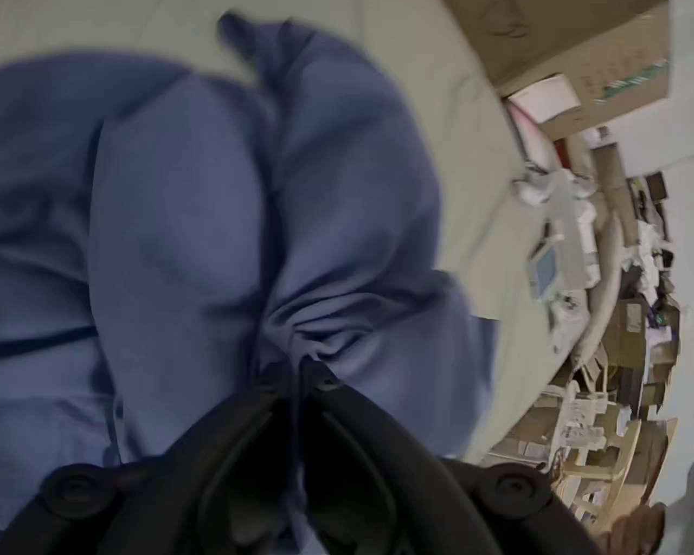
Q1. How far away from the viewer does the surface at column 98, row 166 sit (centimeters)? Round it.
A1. 12 centimeters

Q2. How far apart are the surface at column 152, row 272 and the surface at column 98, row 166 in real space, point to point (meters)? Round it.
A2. 0.07 meters

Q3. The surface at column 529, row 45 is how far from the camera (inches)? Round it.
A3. 18 inches

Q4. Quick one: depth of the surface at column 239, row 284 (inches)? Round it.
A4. 6 inches

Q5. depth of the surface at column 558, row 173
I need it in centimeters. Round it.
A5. 60 centimeters

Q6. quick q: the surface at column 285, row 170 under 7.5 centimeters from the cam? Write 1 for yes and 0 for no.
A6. 0

